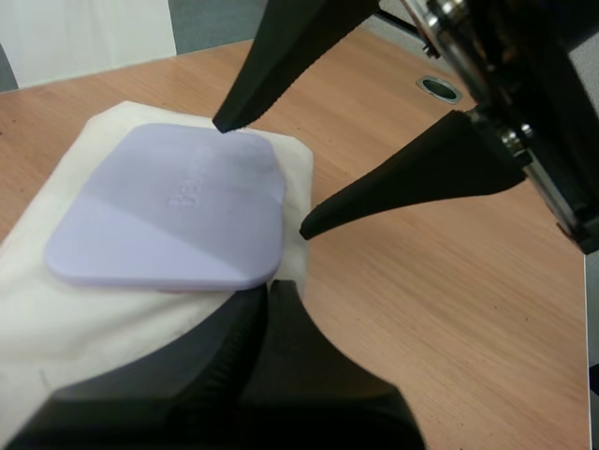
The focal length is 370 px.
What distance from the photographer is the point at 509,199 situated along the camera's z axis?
36.6 cm

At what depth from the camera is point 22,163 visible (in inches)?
8.72

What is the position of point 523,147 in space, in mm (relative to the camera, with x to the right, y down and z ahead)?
(61, -21, 101)

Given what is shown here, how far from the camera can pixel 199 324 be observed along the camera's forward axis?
0.090m

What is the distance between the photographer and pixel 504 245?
1.024 feet

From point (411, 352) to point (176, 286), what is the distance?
0.511ft

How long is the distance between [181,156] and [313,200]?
0.454 ft

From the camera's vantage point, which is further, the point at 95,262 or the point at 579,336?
the point at 579,336

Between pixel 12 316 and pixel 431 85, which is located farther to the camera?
pixel 431 85

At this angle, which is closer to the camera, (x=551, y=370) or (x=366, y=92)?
(x=551, y=370)

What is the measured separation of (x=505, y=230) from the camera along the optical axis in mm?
327

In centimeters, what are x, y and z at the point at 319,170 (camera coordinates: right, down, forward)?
(1.1, -4.5, 31.1)

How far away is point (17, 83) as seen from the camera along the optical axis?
266 millimetres

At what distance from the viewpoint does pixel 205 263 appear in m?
0.115

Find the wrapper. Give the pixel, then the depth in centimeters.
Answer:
[56, 309], 10.6 centimeters

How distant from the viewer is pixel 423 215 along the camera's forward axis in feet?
1.016

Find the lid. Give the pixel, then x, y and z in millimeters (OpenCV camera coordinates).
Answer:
(168, 211), at (-49, -4, 130)

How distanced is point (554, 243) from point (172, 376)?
0.370 m
